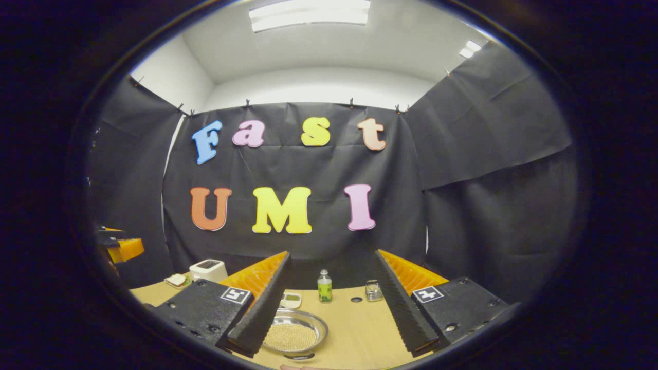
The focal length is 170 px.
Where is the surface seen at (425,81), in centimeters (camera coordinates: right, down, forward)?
(186.4, -237.5, 217.4)

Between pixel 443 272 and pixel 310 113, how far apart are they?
1.532m

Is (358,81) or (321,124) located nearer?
(321,124)

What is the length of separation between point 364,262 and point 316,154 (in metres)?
0.824

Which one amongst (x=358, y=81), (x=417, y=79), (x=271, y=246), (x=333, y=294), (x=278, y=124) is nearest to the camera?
(x=333, y=294)

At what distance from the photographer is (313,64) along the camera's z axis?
1.907 metres

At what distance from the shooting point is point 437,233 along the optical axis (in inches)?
32.45

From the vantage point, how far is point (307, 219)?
3.119ft

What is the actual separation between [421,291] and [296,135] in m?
1.151

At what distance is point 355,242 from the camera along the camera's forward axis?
0.929 m

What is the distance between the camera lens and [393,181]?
3.412 feet

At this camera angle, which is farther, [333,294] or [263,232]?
[263,232]

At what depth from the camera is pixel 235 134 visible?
938 mm

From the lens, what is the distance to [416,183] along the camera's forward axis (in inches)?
40.25

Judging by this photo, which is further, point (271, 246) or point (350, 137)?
point (350, 137)

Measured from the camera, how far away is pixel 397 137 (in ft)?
3.653

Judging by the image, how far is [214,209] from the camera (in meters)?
0.837

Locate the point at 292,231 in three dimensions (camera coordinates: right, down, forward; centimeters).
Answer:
(-22.1, 28.2, 92.0)

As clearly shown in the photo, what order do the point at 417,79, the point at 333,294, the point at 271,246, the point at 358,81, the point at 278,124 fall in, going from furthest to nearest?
the point at 417,79 > the point at 358,81 > the point at 278,124 > the point at 271,246 > the point at 333,294

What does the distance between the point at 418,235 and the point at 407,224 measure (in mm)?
114

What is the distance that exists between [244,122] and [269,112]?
0.651ft

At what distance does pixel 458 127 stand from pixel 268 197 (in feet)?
3.953

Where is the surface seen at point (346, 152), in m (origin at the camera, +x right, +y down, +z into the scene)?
(0.102, -0.268, 1.063)
